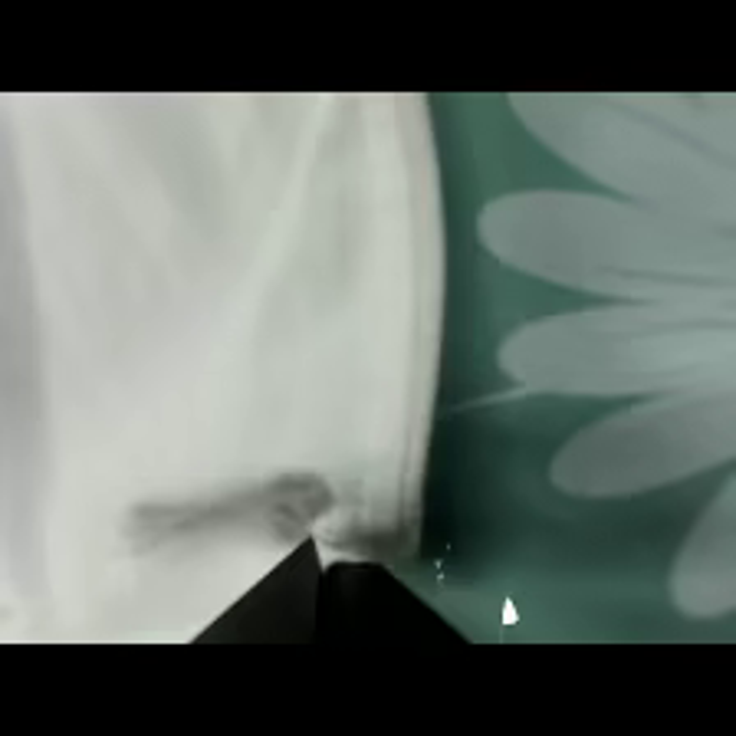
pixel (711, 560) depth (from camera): 4.5 inches
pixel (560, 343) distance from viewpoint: 4.4 inches
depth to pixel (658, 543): 4.6 inches
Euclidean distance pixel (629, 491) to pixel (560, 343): 1.0 inches
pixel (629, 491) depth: 4.6 inches
